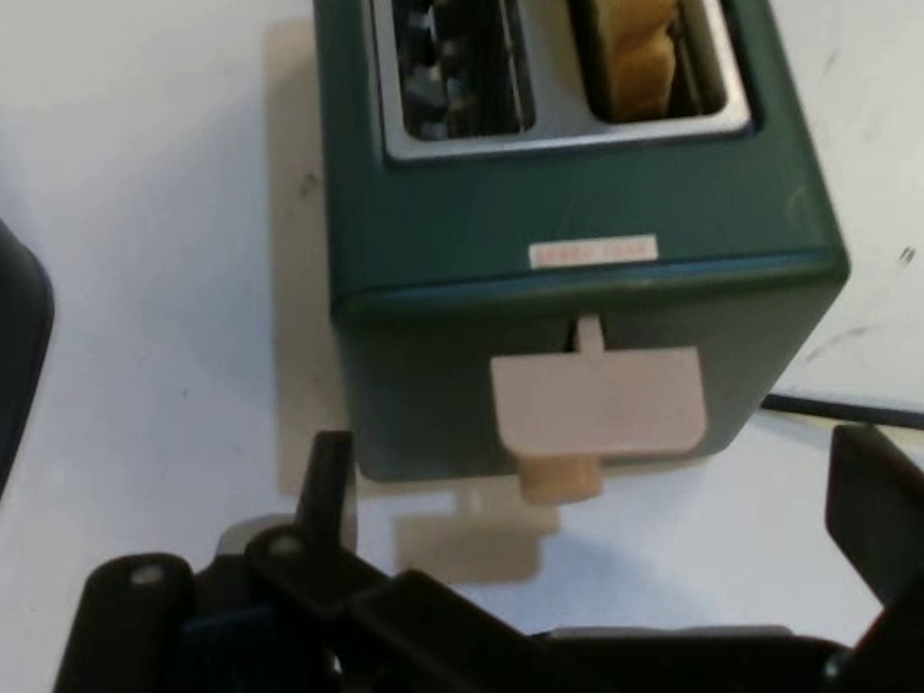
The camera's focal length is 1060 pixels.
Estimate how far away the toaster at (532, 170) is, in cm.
27.3
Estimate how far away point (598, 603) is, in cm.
38.9
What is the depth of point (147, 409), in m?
0.43
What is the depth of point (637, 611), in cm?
38.8
